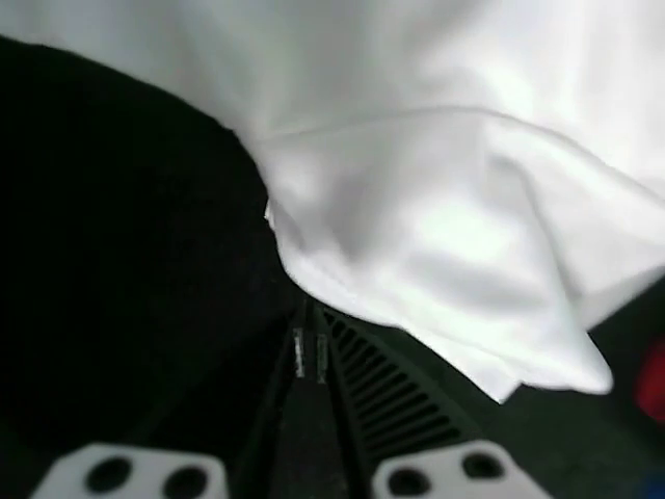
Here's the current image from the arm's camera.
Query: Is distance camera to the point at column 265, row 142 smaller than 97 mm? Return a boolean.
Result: False
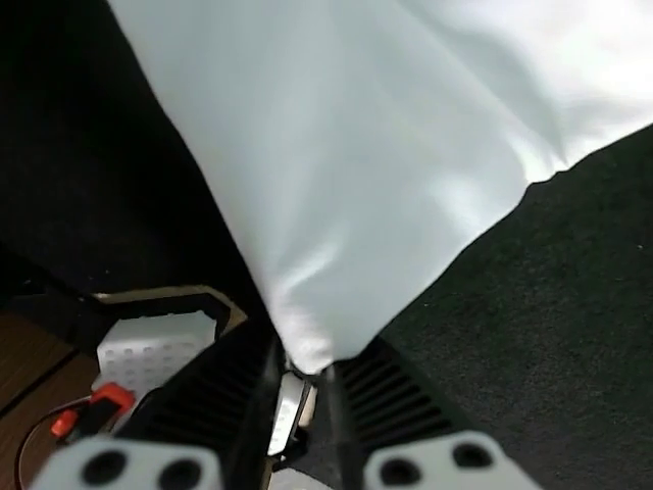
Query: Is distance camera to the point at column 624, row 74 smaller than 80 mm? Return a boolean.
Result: False
